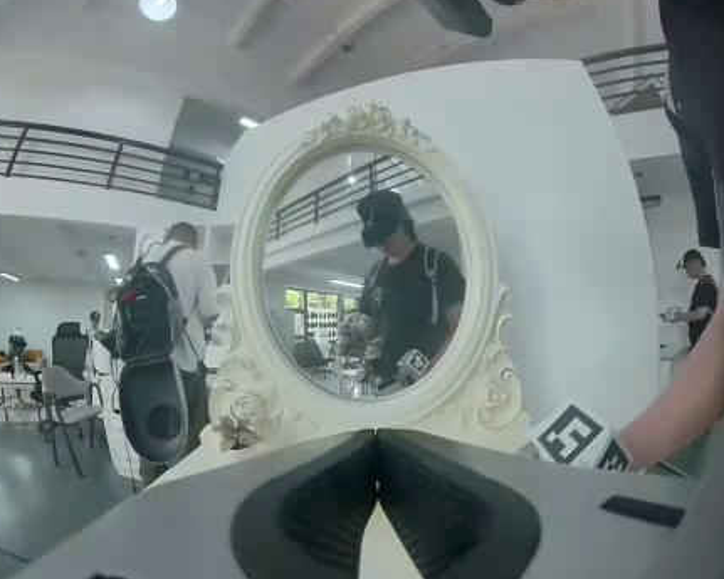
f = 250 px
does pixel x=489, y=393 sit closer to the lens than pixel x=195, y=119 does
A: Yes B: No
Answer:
A
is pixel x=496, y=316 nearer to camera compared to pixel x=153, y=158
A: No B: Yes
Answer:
B
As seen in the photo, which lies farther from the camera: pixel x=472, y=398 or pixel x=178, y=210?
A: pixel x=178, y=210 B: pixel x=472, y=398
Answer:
A
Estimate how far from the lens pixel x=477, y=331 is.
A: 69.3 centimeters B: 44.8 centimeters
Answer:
A
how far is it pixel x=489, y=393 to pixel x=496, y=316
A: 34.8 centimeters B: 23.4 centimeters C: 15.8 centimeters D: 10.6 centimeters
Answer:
B
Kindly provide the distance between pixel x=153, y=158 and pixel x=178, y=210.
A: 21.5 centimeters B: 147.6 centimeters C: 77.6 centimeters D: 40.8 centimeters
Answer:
B
